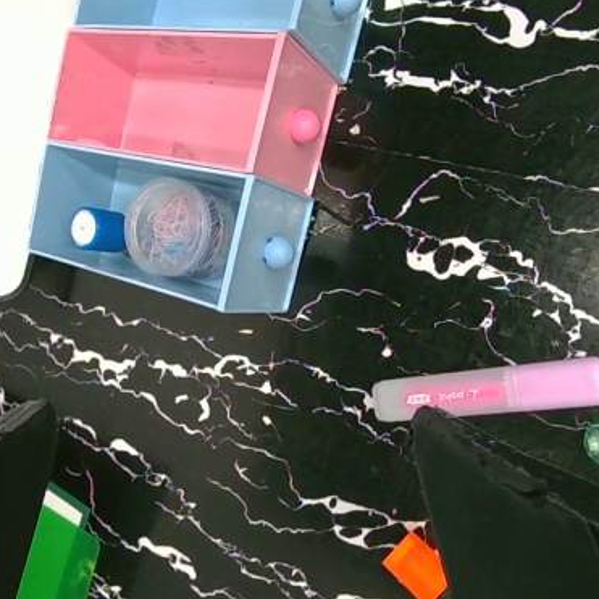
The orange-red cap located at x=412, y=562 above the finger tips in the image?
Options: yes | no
no
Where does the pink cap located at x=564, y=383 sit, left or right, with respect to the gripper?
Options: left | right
right
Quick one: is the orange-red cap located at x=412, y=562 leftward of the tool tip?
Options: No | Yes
No
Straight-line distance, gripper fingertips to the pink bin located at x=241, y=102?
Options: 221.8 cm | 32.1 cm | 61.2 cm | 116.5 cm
32.1 cm
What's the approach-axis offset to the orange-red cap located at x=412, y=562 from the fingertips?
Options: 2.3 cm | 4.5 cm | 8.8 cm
4.5 cm
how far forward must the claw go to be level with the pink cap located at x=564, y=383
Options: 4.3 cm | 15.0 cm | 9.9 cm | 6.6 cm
9.9 cm
